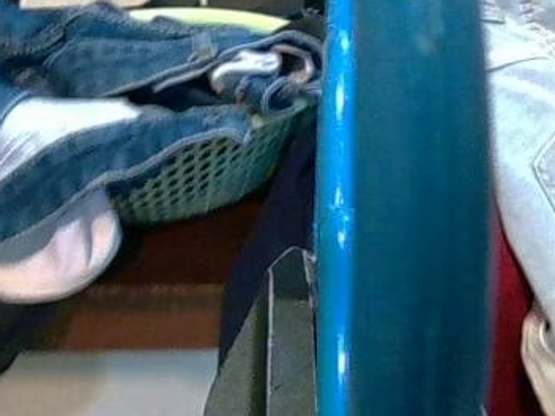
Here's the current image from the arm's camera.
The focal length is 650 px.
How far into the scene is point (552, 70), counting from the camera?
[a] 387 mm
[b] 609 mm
[a] 387 mm
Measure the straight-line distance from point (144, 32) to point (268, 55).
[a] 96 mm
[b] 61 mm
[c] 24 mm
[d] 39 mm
[a] 96 mm
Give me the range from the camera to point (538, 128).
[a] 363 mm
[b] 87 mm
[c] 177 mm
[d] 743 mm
[a] 363 mm
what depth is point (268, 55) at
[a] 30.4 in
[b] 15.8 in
[b] 15.8 in
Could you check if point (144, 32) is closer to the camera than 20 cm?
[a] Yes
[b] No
[b] No
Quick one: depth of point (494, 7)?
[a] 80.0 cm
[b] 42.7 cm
[b] 42.7 cm
